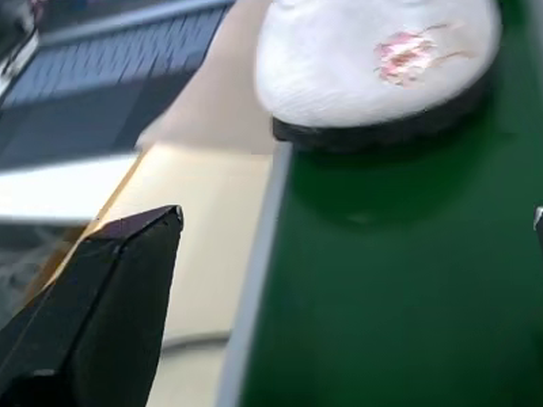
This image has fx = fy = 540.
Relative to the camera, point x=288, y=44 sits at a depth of 18cm.
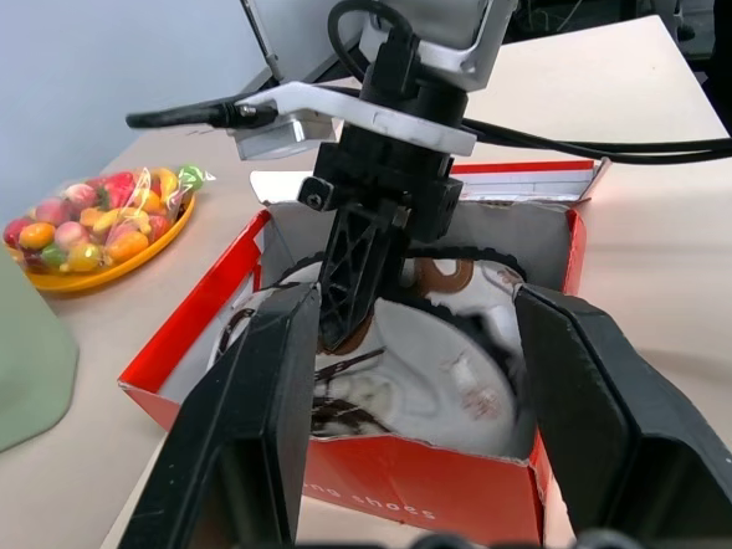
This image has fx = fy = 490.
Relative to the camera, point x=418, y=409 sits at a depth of 21cm.
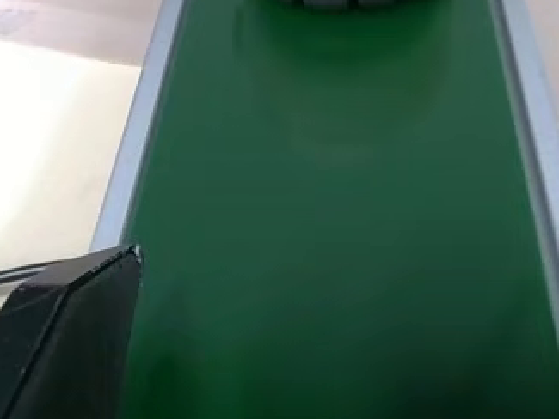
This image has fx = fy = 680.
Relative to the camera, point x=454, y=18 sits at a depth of 17cm.
